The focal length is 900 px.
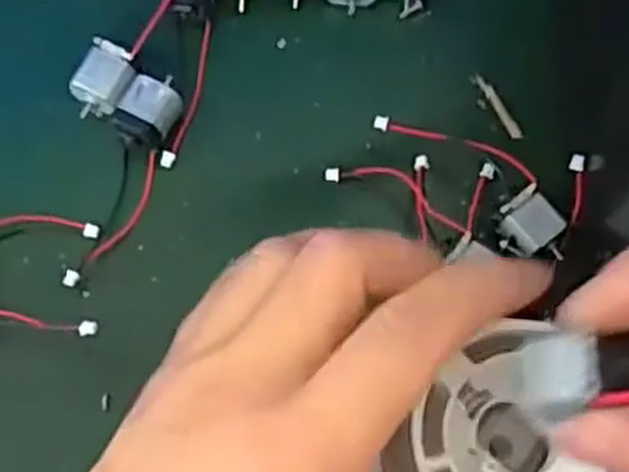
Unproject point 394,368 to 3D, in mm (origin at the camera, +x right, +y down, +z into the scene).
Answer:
(16, 27, 185)

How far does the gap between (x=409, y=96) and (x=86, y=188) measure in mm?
122

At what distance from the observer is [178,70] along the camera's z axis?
335 millimetres

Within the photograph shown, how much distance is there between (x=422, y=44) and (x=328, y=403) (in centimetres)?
19.6

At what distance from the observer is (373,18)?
0.347 metres

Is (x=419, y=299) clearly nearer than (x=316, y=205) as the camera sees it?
Yes

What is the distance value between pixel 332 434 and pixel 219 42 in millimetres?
198

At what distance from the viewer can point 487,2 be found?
34.8 cm

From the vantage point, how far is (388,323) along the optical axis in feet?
0.612

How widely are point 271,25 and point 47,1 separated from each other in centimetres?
8.6

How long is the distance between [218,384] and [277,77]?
166mm

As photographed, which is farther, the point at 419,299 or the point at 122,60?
the point at 122,60

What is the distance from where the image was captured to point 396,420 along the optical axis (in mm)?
186

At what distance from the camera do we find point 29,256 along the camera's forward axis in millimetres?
310

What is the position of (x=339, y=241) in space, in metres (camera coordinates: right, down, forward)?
(0.006, 0.001, 0.207)

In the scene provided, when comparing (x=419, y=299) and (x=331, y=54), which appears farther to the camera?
(x=331, y=54)

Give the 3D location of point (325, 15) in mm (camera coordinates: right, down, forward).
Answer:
(4, -83, 346)

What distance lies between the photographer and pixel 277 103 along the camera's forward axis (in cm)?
33.4

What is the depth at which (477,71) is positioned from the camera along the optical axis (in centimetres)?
33.8

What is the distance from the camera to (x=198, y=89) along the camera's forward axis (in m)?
0.334

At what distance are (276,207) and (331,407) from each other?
146mm
